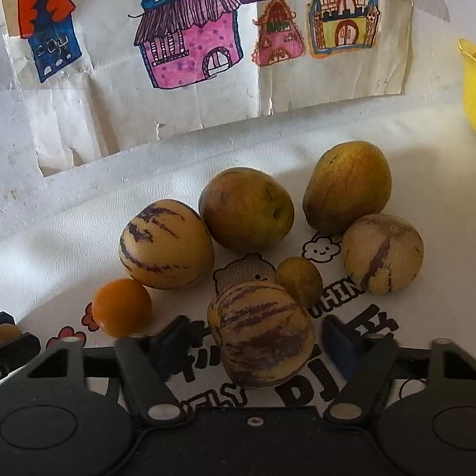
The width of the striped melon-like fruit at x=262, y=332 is four centimetres.
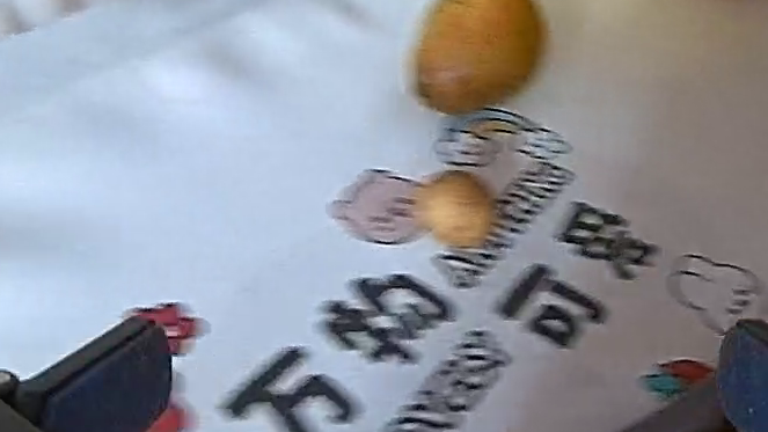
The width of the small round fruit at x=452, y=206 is three centimetres.
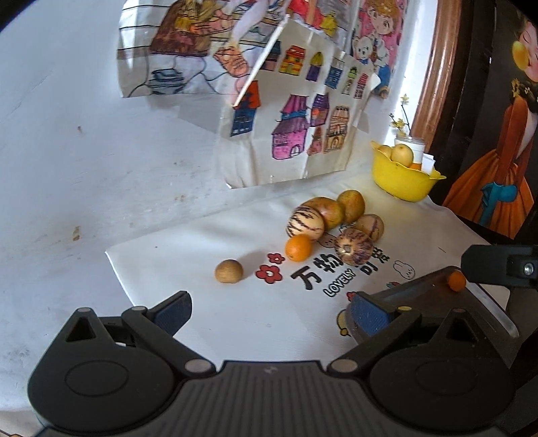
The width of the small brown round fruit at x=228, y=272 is three centimetres.
